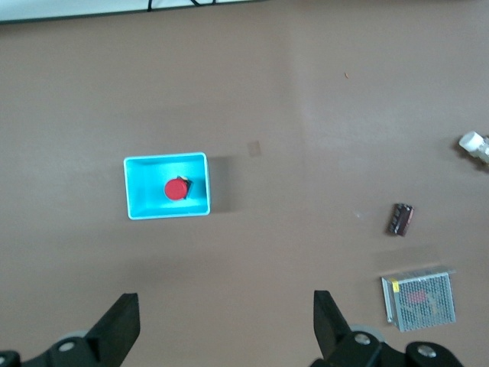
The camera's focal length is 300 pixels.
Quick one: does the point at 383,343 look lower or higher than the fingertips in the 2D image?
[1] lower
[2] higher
[1] lower
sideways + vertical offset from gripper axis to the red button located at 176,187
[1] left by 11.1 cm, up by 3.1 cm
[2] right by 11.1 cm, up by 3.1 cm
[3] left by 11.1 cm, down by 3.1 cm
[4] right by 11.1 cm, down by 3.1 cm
[1] left by 11.1 cm, up by 3.1 cm
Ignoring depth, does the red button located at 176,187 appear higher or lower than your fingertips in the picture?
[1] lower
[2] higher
[2] higher
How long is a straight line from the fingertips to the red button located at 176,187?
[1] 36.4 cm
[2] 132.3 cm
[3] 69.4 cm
[1] 36.4 cm
